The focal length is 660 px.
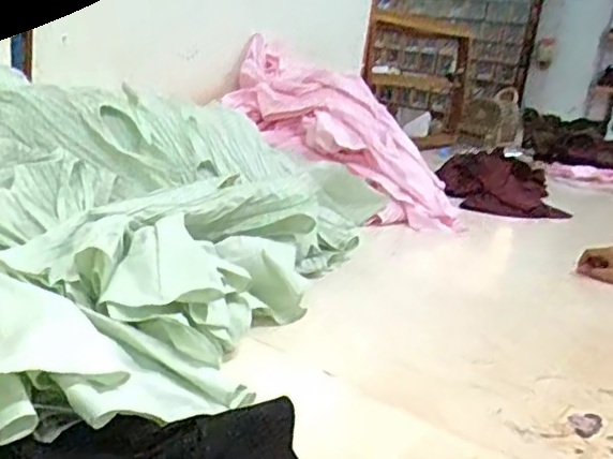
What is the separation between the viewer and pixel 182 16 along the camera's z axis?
1565mm

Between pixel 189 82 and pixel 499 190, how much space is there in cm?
89.0

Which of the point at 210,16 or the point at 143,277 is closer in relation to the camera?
the point at 143,277

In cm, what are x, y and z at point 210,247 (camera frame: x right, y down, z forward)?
(-12.6, 2.3, 86.0)

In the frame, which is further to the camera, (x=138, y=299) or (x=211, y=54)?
(x=211, y=54)

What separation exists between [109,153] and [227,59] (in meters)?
0.725

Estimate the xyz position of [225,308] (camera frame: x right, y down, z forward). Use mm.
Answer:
(-99, 96, 799)

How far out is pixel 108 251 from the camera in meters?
0.756

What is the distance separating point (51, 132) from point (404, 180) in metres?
0.779

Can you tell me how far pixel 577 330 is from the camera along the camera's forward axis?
3.372 ft

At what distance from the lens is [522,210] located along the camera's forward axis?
1756 mm

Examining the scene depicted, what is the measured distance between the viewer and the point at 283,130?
154.3cm

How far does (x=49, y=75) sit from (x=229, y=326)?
3.377 feet

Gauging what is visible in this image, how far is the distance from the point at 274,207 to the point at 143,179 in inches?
8.27

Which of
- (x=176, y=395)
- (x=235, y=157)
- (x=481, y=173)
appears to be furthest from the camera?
(x=481, y=173)

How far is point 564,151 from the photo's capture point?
97.89 inches

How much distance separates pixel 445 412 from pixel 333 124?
0.843m

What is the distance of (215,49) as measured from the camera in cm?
165.0

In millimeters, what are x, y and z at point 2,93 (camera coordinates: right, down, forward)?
(-501, -224, 1081)

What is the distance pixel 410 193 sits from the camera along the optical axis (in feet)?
4.925

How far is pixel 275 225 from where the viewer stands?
3.395 feet

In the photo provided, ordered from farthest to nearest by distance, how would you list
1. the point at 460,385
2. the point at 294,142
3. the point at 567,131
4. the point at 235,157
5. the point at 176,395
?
the point at 567,131 → the point at 294,142 → the point at 235,157 → the point at 460,385 → the point at 176,395
